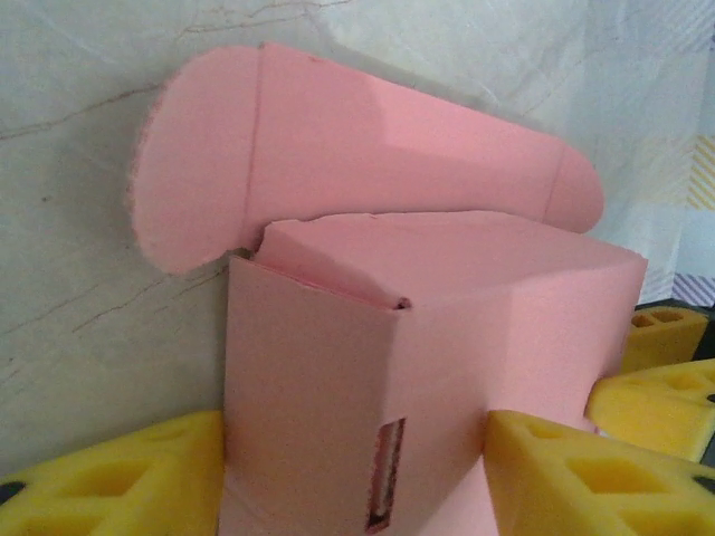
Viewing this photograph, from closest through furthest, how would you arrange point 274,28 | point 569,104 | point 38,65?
point 38,65
point 274,28
point 569,104

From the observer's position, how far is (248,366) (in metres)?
0.087

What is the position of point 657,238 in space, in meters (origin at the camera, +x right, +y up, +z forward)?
(0.280, 0.028, 0.396)

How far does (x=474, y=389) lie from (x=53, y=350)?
0.247ft

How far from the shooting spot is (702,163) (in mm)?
454

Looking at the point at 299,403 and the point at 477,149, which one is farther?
the point at 477,149

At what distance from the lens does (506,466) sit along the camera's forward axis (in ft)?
0.264

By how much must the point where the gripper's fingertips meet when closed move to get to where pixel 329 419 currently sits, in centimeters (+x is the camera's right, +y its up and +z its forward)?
(-0.5, 1.0, -1.9)

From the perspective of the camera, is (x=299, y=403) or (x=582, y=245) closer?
(x=299, y=403)

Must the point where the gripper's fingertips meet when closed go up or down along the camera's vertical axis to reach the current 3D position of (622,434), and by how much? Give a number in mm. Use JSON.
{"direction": "down", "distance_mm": 24}

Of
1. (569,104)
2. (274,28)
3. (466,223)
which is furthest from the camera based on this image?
(569,104)

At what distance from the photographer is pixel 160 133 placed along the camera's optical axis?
0.074 metres

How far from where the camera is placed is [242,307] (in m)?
0.086

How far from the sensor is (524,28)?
161 mm

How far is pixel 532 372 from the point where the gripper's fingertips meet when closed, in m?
0.045

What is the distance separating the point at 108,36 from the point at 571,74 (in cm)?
19.5

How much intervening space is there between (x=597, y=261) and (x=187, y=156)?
109 millimetres

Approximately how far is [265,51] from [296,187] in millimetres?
26

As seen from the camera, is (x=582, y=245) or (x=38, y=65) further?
(x=582, y=245)

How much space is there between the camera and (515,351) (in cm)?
9.4

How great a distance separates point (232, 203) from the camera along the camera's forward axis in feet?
0.273

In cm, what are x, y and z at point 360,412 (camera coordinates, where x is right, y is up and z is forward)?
(0.1, -2.3, 6.9)

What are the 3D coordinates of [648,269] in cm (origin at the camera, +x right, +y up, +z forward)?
(27.0, 0.0, 39.5)

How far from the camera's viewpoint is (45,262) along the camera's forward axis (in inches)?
2.72

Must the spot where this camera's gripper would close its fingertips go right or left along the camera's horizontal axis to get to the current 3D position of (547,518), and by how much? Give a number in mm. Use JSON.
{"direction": "right", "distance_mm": 29}

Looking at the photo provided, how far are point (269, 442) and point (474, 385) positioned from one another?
4.1 centimetres
